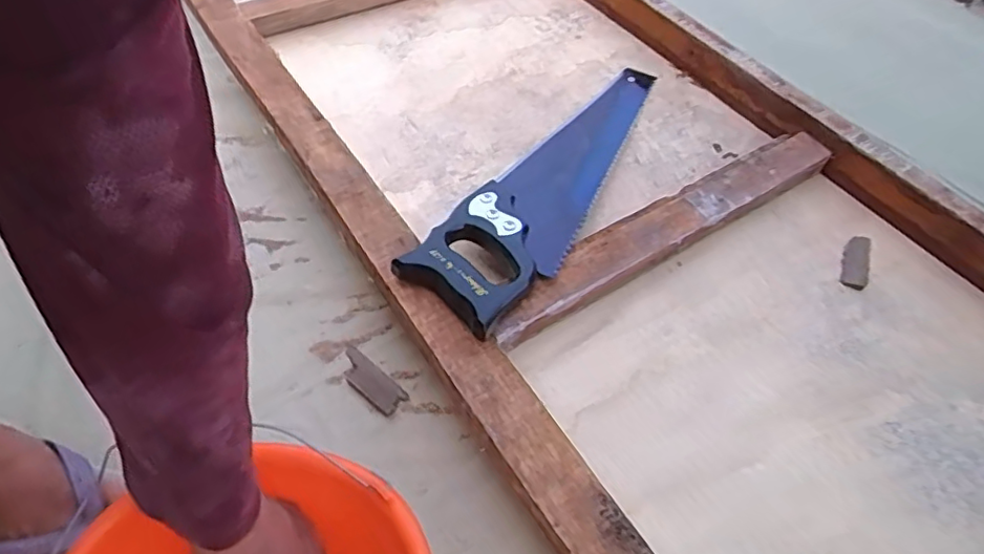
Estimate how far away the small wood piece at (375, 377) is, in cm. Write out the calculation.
Endpoints: (346, 347), (406, 400)
Actual size ≈ 8.4 cm
Size in pixels = sqrt((406 - 346)^2 + (400 - 347)^2) = 80 px
Focal length ≈ 620 px
Depth = focal length * actual size / size in pixels = 620 * 8.4 / 80 = 65.1 cm
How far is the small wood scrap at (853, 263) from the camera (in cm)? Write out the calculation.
Endpoints: (857, 235), (853, 289)
Actual size ≈ 6.0 cm
Size in pixels = sqrt((857 - 853)^2 + (289 - 235)^2) = 54 px
Depth = focal length * actual size / size in pixels = 620 * 6.0 / 54 = 68.9 cm
